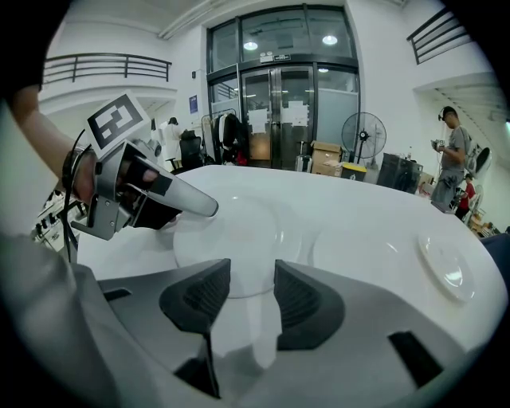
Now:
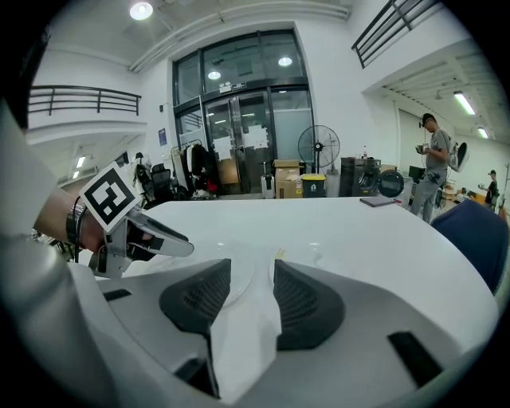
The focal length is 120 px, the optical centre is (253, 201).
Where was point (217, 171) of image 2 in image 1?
[248, 145]
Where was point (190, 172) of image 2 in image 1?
[221, 142]
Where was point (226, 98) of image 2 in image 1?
[267, 68]
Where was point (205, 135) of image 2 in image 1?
[239, 106]
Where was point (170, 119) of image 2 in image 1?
[202, 87]
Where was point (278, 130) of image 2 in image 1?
[321, 110]
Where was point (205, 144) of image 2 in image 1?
[239, 115]
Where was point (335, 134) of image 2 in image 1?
[383, 126]
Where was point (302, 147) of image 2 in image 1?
[346, 133]
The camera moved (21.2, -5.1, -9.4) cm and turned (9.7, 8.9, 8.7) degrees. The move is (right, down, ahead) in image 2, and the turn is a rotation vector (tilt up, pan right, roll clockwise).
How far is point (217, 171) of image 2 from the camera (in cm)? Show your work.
In image 1: (248, 145)
Lens distortion: small
Corrected for the turn = (248, 145) rotated by (-9.7, -8.9, -8.7) degrees = (223, 170)
Shift in x = 223 - 217 = 6 px, too small to triangulate
Depth by eye ≈ 309.3 cm
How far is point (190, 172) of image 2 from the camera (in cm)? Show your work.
In image 1: (221, 142)
Lens distortion: small
Corrected for the turn = (221, 142) rotated by (-9.7, -8.9, -8.7) degrees = (196, 170)
Shift in x = 196 - 190 = 6 px, too small to triangulate
Depth by eye ≈ 248.9 cm
